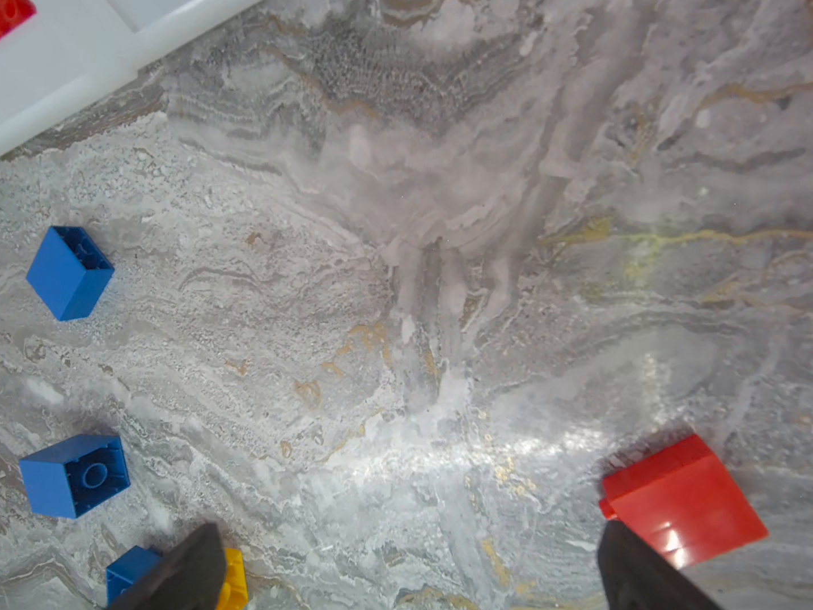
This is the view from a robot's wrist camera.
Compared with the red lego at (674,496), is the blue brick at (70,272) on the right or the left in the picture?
left
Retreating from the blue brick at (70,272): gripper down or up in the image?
down
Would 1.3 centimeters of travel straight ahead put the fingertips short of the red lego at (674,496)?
Yep
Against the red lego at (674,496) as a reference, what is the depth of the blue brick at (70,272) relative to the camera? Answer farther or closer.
farther
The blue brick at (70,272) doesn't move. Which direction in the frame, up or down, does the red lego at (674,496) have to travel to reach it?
up
